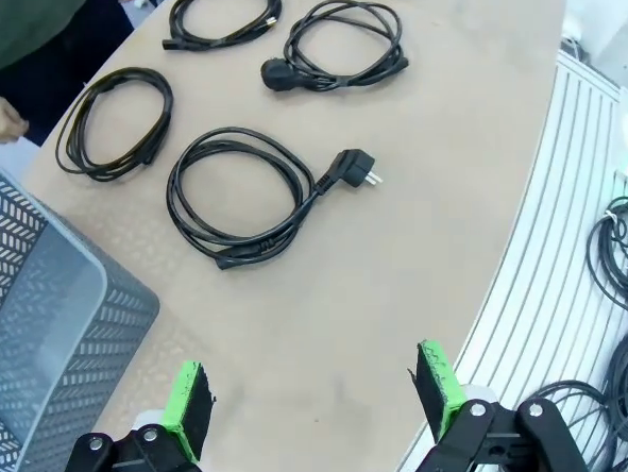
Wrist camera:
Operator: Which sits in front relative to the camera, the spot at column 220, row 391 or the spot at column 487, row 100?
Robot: spot at column 220, row 391
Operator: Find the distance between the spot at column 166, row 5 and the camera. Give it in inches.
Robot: 19.9
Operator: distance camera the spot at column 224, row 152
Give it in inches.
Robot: 16.8
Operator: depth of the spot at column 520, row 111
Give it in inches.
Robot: 17.2
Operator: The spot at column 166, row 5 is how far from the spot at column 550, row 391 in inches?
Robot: 33.2
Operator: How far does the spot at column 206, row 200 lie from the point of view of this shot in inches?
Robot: 16.2
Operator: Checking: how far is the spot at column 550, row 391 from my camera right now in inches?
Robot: 18.5
